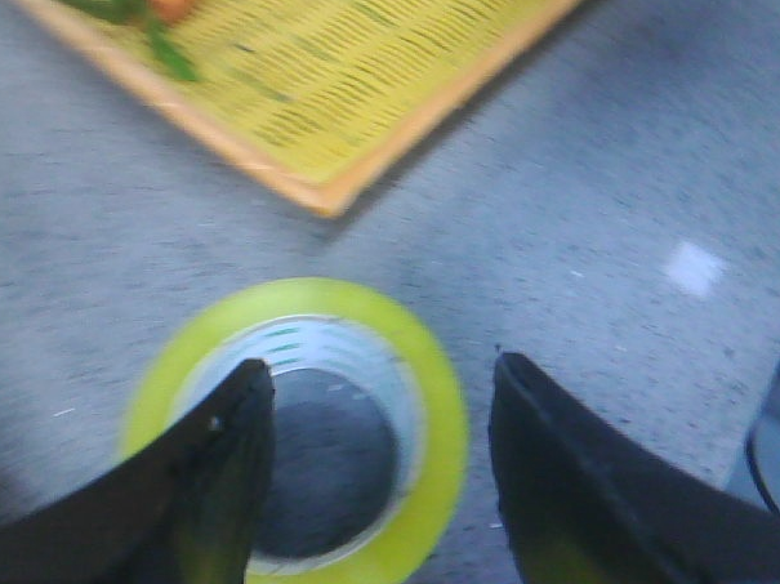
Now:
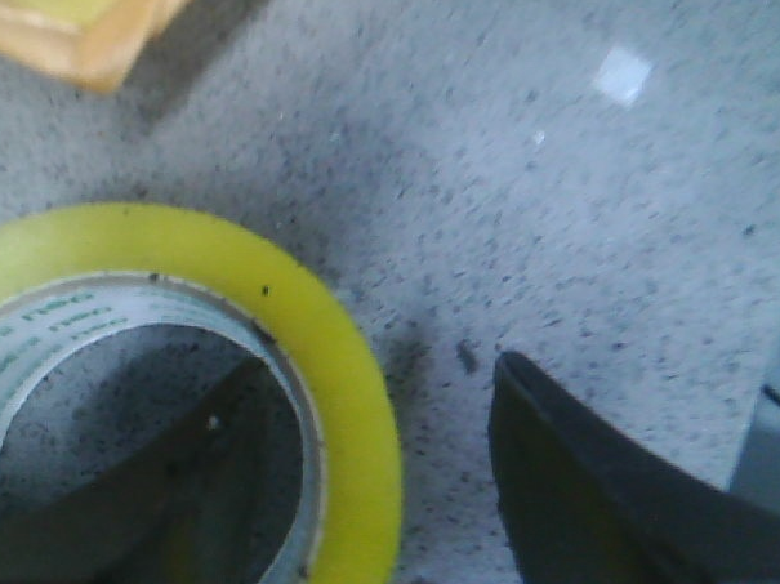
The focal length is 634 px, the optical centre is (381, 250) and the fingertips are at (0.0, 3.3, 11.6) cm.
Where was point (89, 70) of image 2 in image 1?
[328, 205]
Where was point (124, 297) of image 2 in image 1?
[311, 334]
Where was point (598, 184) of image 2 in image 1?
[617, 310]
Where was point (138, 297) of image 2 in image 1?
[321, 335]
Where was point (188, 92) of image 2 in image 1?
[348, 229]
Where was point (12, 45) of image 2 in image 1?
[286, 189]
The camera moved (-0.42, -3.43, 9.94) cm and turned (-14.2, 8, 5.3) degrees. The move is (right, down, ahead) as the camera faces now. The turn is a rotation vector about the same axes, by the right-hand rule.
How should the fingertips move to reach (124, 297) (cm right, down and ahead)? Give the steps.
Match in image 1: (311, 334)
Lens distortion: small
Corrected for the turn = (311, 334) rotated by (14.2, -8, -5.3) degrees = (220, 187)
Parallax in y = 187 - 297 = -110 px
Pixels from centre = 187 - 250 = -63 px
Depth = (focal length · move down - pixels from centre · move ahead) / parallax = (634 · (-3.43) - (-63) · 9.94) / (-110) = (-2174.62 - (-626.22)) / (-110) = -1548.4 / (-110) = 14.1 cm
Right of the camera = (x - centre x) · depth / focal length = (124 - 381) · 14.1 / 634 = -5.7 cm
Down from the camera = (y - centre y) · depth / focal length = (297 - 250) · 14.1 / 634 = 1.0 cm
From the fingertips = (right, down, depth) - fingertips = (-5.7, 1.0, 14.1) - (0.0, 3.3, 11.6) = (-5.7, -2.3, 2.5) cm
Would the fingertips close on that exact spot? no
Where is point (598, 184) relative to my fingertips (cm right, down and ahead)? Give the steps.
Match in image 1: (617, 310)
Lens distortion: small
Corrected for the turn = (617, 310) rotated by (14.2, -8, -5.3) degrees = (520, 135)
Parallax in x = 520 - 598 = -78 px
Pixels from centre = 520 - 381 = 139 px
Depth = (focal length · move right - pixels from centre · move ahead) / parallax = (634 · (-0.42) - 139 · 9.94) / (-78) = (-266.28 - 1381.66) / (-78) = -1647.94 / (-78) = 21.1 cm
Right of the camera = (x - centre x) · depth / focal length = (598 - 381) · 21.1 / 634 = 7.2 cm
Down from the camera = (y - centre y) · depth / focal length = (184 - 250) · 21.1 / 634 = -2.2 cm
From the fingertips = (right, down, depth) - fingertips = (7.2, -2.2, 21.1) - (0.0, 3.3, 11.6) = (7.2, -5.5, 9.5) cm
Would the fingertips close on that exact spot? no
